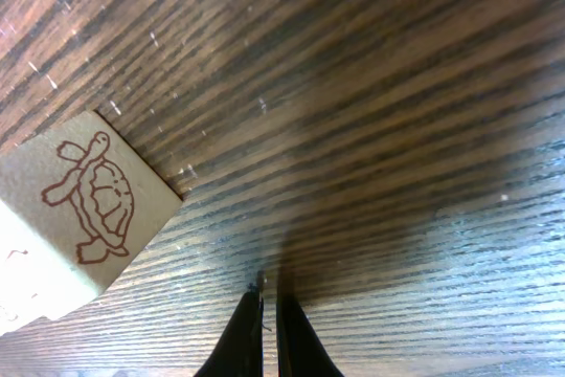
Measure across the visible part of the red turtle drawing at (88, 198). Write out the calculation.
True span ≈ 2.5 cm
Opposite edges: (64, 141), (112, 253)
Span in pixels = √((112 − 64)² + (253 − 141)²) = 122 px
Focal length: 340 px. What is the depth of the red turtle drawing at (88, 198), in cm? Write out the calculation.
Depth = focal length × true span ÷ span in pixels = 340 × 2.5 ÷ 122 = 7.0 cm
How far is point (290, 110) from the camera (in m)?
0.063
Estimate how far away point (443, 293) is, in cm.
7.7
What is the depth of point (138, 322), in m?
0.135
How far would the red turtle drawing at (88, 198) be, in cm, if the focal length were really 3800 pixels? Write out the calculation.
Depth = focal length × true span ÷ span in pixels = 3800 × 2.5 ÷ 122 = 77.9 cm
